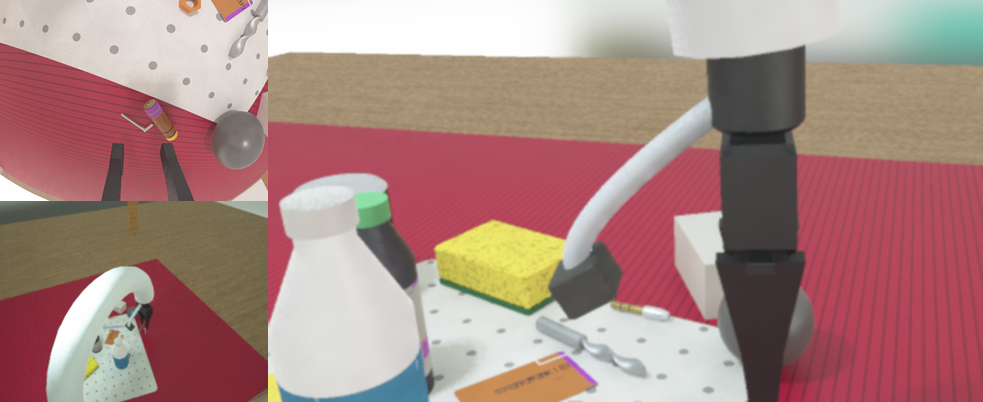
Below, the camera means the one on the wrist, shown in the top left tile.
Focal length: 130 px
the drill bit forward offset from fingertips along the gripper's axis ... 1.0 in
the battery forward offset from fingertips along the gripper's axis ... 0.9 in
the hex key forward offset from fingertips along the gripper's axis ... 1.4 in
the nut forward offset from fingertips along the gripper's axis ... 1.0 in
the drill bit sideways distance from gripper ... right: 4.1 in
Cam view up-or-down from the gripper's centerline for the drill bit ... up
